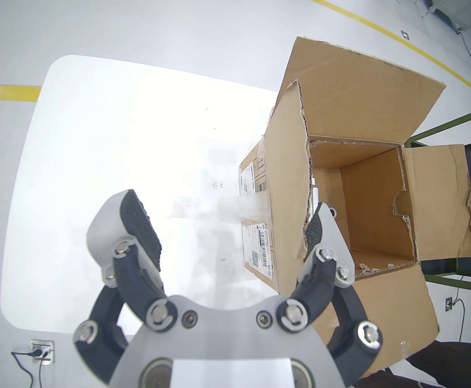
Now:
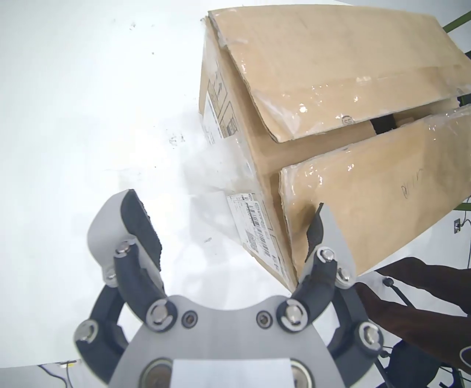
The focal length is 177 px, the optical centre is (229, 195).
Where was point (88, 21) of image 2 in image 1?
[178, 98]
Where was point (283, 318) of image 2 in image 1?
on the gripper
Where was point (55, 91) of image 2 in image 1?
[148, 138]
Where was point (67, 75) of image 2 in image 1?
[158, 130]
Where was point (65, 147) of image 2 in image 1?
[145, 175]
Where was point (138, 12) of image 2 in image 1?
[210, 101]
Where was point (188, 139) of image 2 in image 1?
[224, 186]
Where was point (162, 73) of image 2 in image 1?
[218, 142]
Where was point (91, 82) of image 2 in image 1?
[172, 138]
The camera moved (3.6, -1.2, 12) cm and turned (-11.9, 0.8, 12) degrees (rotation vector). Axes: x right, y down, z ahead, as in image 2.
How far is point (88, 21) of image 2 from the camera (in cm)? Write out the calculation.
In image 1: (178, 98)
Lens distortion: too large to triangulate
Depth ~ 23.6 cm
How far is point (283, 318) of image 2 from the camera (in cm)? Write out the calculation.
In image 1: it moves with the camera, so can't triangulate
Depth ~ 5.5 cm
